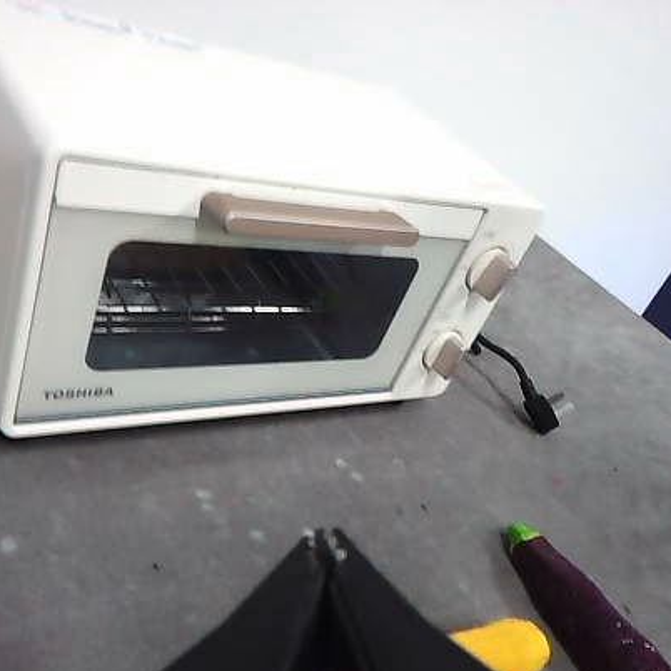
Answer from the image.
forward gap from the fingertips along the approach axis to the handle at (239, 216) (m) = 0.283
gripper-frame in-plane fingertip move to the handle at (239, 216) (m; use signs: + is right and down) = (-0.044, -0.025)
